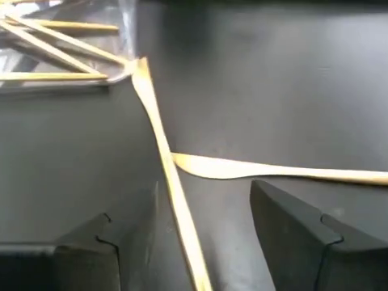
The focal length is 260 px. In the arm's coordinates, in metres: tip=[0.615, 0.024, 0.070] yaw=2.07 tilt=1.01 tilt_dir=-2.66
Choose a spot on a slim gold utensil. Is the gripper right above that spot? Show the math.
Slim gold utensil: pixel (171, 174)
Spot straight below the gripper: (195, 239)
Offset right in the image: about -0.015 m
Offset up in the image: about 0.043 m
Image right, in the arm's axes = (cos(yaw), sin(yaw)) = (cos(2.07), sin(2.07)) = (-0.479, 0.878)
Image up, in the arm's axes = (-sin(yaw), cos(yaw)) = (-0.878, -0.479)
Move = offset right * image right + offset up * image up = -0.015 * (-0.479, 0.878) + 0.043 * (-0.878, -0.479) = (-0.031, -0.034) m
Goal = tip + move = (0.615, 0.024) + (-0.031, -0.034) = (0.584, -0.010) m
Length of the move = sqrt((-0.031)^2 + (-0.034)^2) = 0.046 m
Lined up (within 0.02 m)? 0.046 >= 0.02, so no
